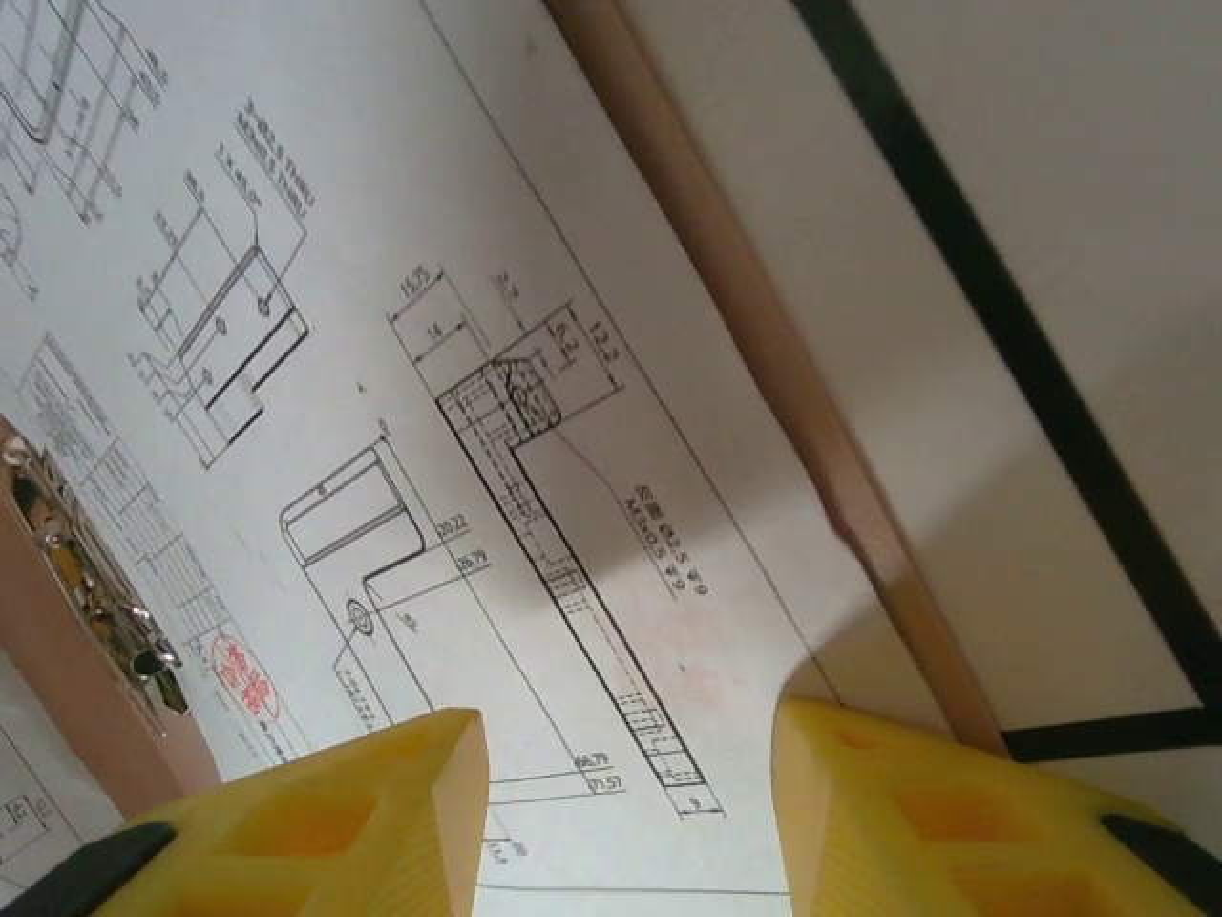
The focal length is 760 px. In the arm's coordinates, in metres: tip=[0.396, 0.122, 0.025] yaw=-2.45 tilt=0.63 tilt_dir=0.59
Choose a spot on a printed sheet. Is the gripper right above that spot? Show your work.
Printed sheet: at (382, 383)
Going straight down, the gripper lands at: (654, 715)
Error right in the picture ≈ -0.043 m
Error up in the picture ≈ 0.039 m
Picture right, in the arm's axes = (cos(yaw), sin(yaw)) = (cos(-2.45), sin(-2.45)) = (-0.770, -0.638)
Picture up, in the arm's axes = (-sin(yaw), cos(yaw)) = (0.638, -0.770)
Move = error right × picture right + error up × picture up = -0.043 × (-0.770, -0.638) + 0.039 × (0.638, -0.770) = (0.058, -0.003) m
New position = tip + move = (0.396, 0.122) + (0.058, -0.003) = (0.454, 0.119) m
Distance to move = √(0.058² + (-0.003)²) = 0.058 m
Lined up (within 0.02 m)? 0.058 ≥ 0.02, so no
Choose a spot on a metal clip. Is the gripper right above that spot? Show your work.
Metal clip: at (100, 574)
Going straight down, the gripper lands at: (654, 715)
Error right in the picture ≈ -0.169 m
Error up in the picture ≈ -0.032 m (as if seen from straight overhead; perspective puts the point's pixel above the landing spot)
Picture right, in the arm's axes = (cos(yaw), sin(yaw)) = (cos(-2.45), sin(-2.45)) = (-0.770, -0.638)
Picture up, in the arm's axes = (-sin(yaw), cos(yaw)) = (0.638, -0.770)
Move = error right × picture right + error up × picture up = -0.169 × (-0.770, -0.638) + (-0.032) × (0.638, -0.770) = (0.110, 0.132) m
New position = tip + move = (0.396, 0.122) + (0.110, 0.132) = (0.506, 0.254) m
Distance to move = √(0.110² + 0.132²) = 0.172 m
Lined up (within 0.02 m)? 0.172 ≥ 0.02, so no
